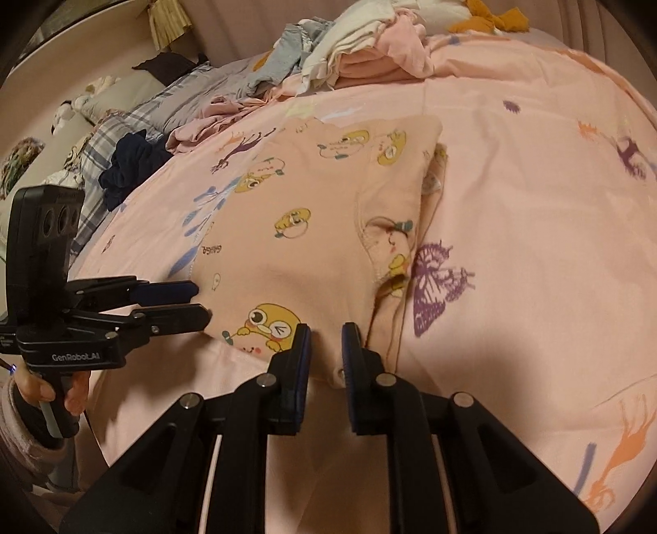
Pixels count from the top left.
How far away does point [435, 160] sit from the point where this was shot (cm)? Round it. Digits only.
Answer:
18
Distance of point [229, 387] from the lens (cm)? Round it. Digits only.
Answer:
13
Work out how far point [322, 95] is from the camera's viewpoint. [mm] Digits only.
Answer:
397
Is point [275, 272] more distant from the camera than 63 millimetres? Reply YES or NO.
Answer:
YES
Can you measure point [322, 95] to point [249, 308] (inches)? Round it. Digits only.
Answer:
17
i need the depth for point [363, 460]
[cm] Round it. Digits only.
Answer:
9
